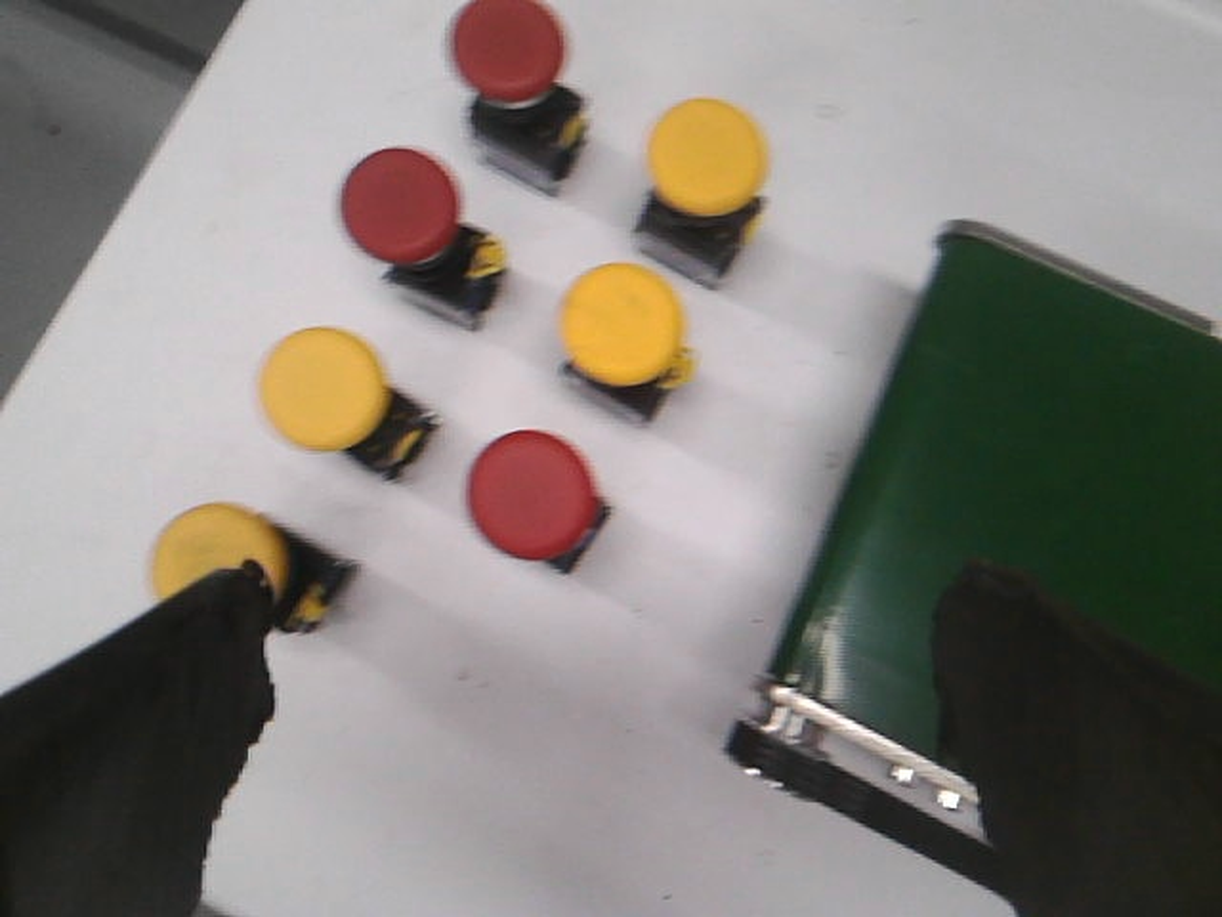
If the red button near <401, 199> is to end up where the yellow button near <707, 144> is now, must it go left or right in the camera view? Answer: Right.
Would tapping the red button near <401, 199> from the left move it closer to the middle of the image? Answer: Yes.
